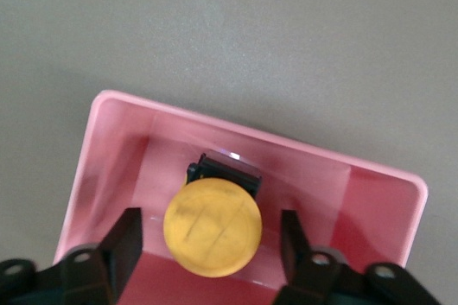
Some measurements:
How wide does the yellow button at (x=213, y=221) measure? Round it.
4 cm

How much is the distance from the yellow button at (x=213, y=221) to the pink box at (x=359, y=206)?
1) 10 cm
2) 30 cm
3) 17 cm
1

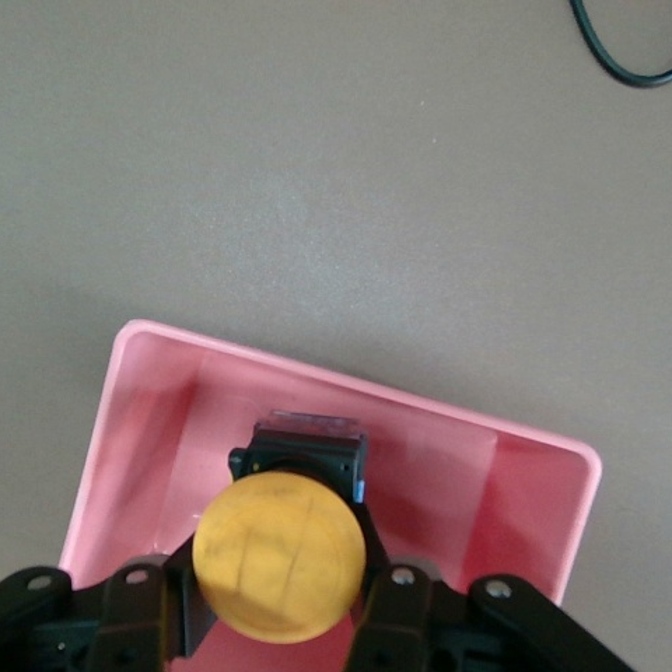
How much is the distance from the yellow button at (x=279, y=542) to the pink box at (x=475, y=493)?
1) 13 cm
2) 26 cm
1

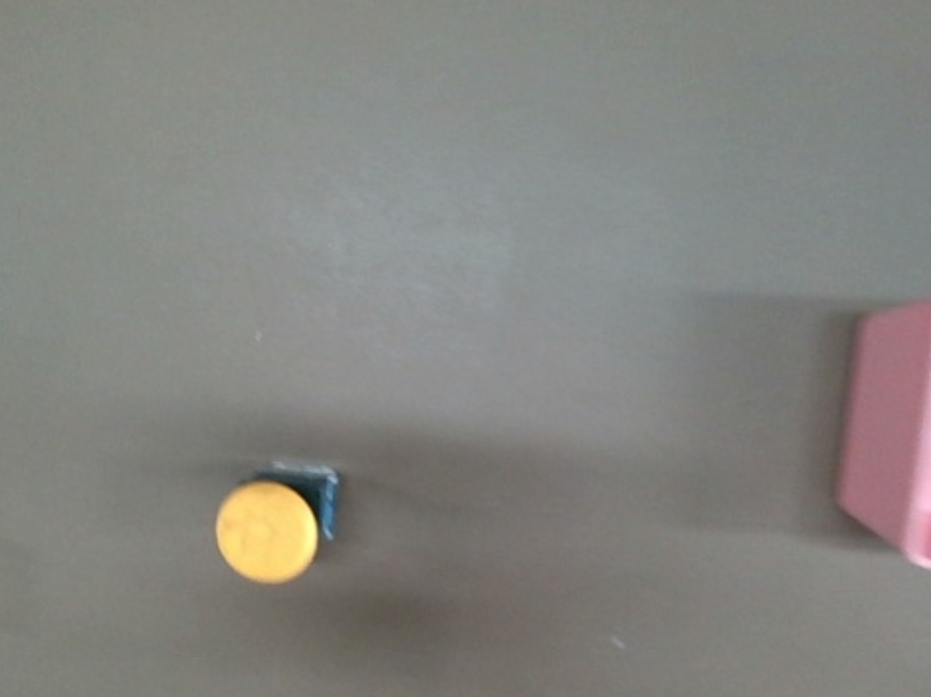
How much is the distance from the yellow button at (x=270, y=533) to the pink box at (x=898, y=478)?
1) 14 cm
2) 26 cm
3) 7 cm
2

